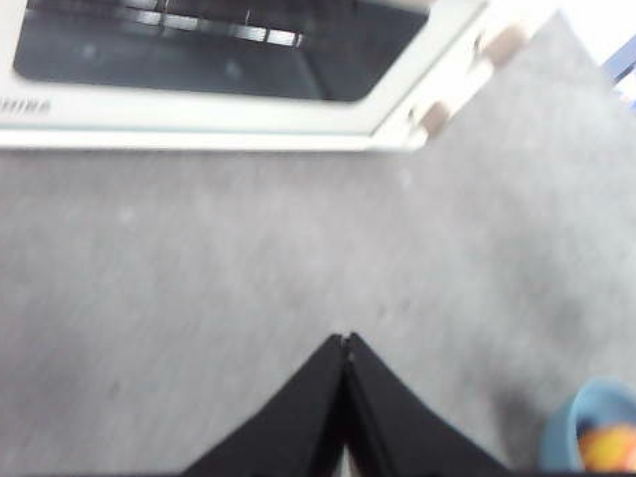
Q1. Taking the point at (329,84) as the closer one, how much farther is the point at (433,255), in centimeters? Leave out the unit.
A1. 10.2

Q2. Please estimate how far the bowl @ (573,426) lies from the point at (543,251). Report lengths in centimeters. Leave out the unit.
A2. 22.8

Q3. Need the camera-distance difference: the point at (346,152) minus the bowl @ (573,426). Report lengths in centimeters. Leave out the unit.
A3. 12.0

